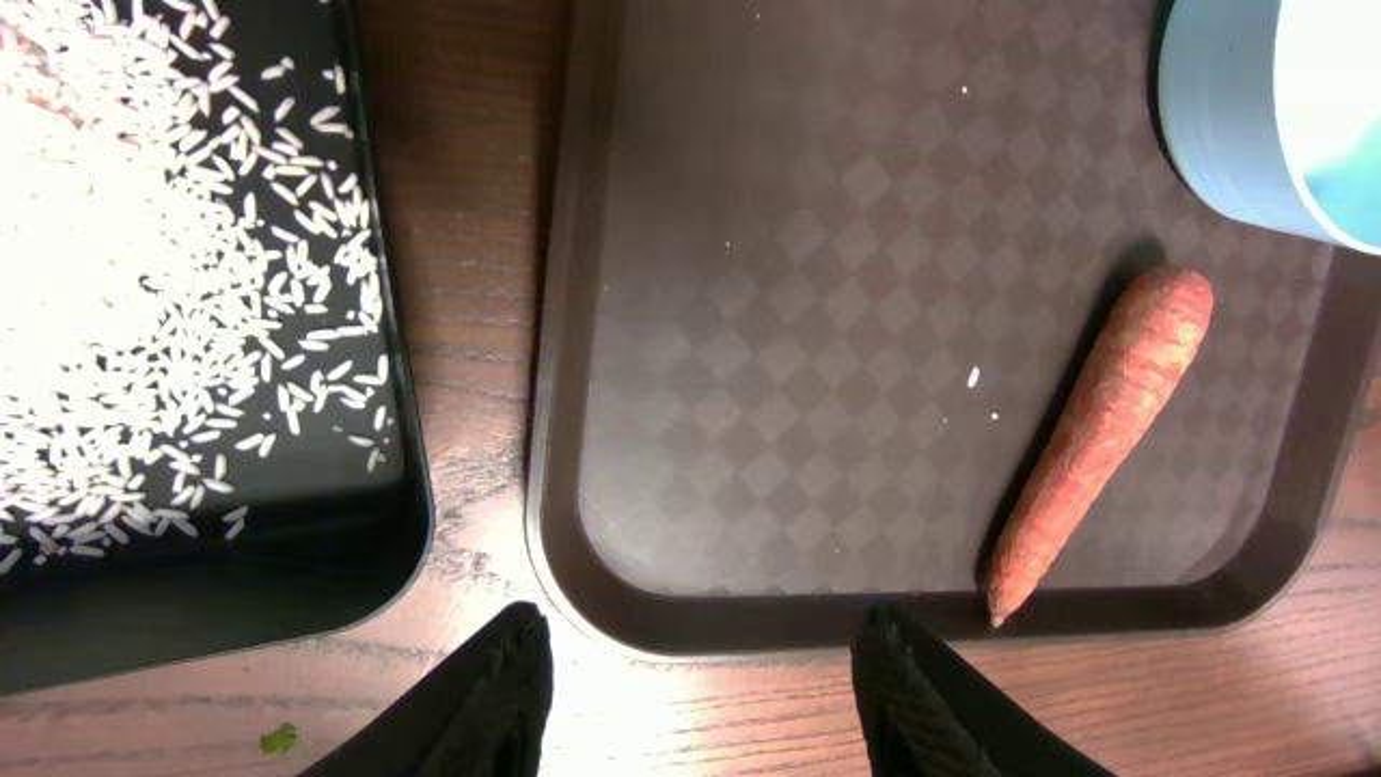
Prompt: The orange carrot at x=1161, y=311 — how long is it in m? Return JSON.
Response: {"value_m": 0.127}

